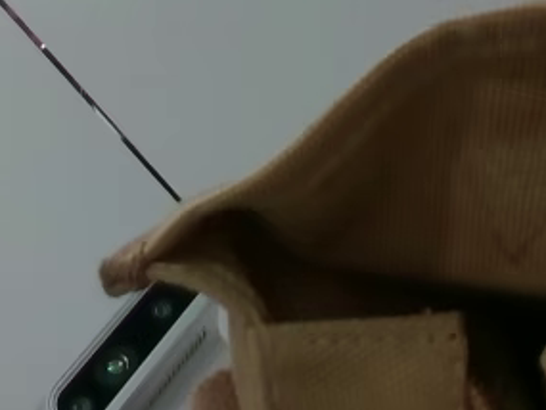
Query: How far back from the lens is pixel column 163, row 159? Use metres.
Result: about 0.829 m
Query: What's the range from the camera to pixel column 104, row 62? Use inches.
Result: about 32.5 in
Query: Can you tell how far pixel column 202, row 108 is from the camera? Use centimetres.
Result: about 83.5 cm
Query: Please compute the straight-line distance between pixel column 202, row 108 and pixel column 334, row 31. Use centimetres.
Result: about 11.3 cm
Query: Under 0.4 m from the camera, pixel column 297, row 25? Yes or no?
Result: no
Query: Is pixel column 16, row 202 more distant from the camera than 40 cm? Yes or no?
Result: yes
